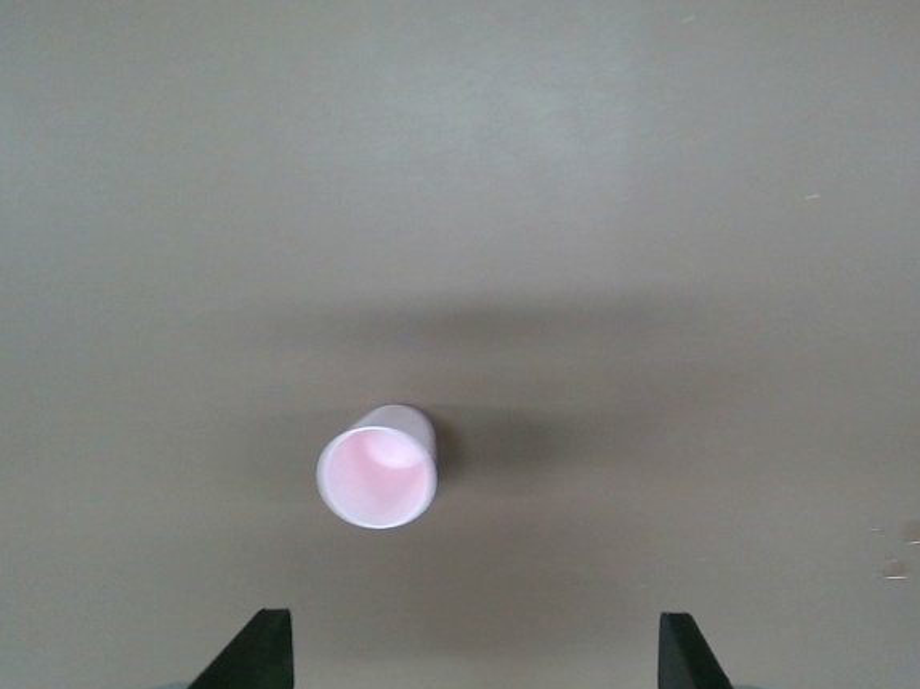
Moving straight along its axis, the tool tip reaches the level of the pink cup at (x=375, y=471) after 31.4 cm.
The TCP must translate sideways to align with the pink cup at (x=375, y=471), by 10.0 cm left.
